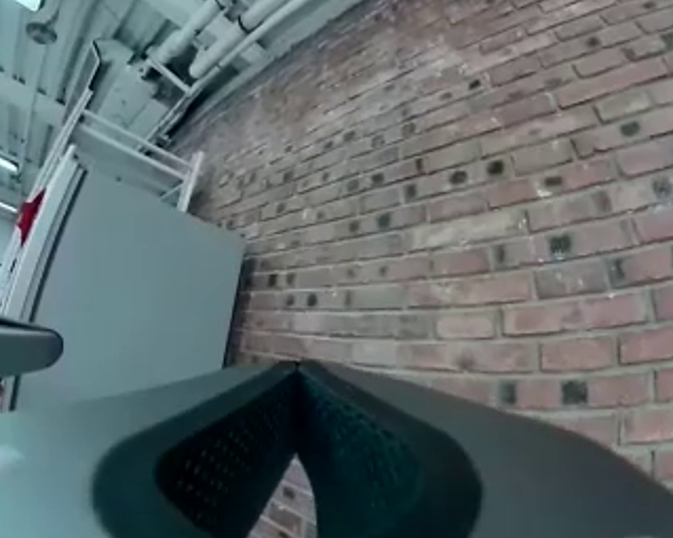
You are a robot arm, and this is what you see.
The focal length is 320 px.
Prompt: Camera-to-surface at x=89, y=258 range? Answer in a sentence.
Response: As far as I can tell, the surface at x=89, y=258 is 0.572m from the camera.

Prompt: Need depth of the surface at x=435, y=127 from the camera. Answer in a sentence.
Response: The distance between the camera and the surface at x=435, y=127 comes out to 0.694m.

Prompt: Say the depth of the surface at x=129, y=30. Answer in a sentence.
Response: The camera sees the surface at x=129, y=30 at a depth of 1.450m.

Prompt: Of the surface at x=271, y=34 and the surface at x=543, y=281, which lies nearer to the camera? Answer in a sentence.
Response: Comparing the surface at x=271, y=34 with the surface at x=543, y=281, the nearer to the camera is the surface at x=543, y=281.

Prompt: What distance is the surface at x=131, y=77 from the camera at? Answer in a sentence.
Response: The range from the camera to the surface at x=131, y=77 is 1.484m.

Prompt: How much distance separates the camera from the surface at x=368, y=150? Answer in a sentence.
Response: The z-distance from the camera to the surface at x=368, y=150 is 0.811m.

